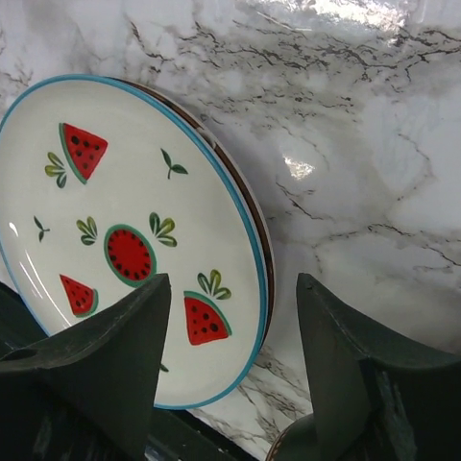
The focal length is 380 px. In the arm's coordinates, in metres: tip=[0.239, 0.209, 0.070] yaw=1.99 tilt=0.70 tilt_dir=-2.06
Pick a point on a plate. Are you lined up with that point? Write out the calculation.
Plate: at (111, 196)
Spot straight below the gripper: (261, 258)
Offset right in the picture ≈ -0.100 m
Offset up in the picture ≈ 0.016 m
Picture right, in the arm's axes = (cos(yaw), sin(yaw)) = (cos(1.99), sin(1.99)) = (-0.407, 0.913)
Picture up, in the arm's axes = (-sin(yaw), cos(yaw)) = (-0.913, -0.407)
Move = offset right * picture right + offset up * picture up = -0.100 * (-0.407, 0.913) + 0.016 * (-0.913, -0.407) = (0.026, -0.098) m
Goal = tip + move = (0.239, 0.209) + (0.026, -0.098) = (0.265, 0.111) m
Distance to move = sqrt(0.026^2 + (-0.098)^2) = 0.101 m
Lined up (within 0.02 m)? 0.101 >= 0.02, so no
